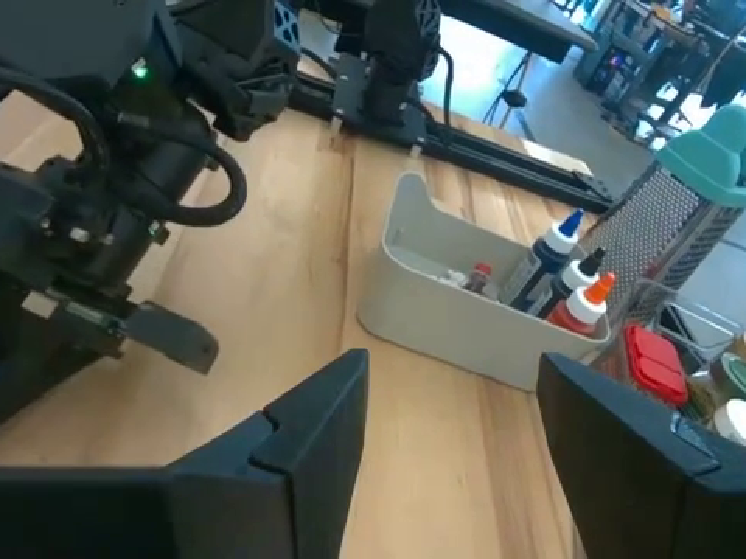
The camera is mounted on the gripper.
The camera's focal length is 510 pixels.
Operator: What forward distance along the tool axis separates the fingertips from the blue-capped teal vial at (547, 256)?
Robot: 13.2 in
Operator: By how much, and which way, is the blue-capped teal vial at (547, 256) off to the side of the gripper?
Robot: Right 4.2 in
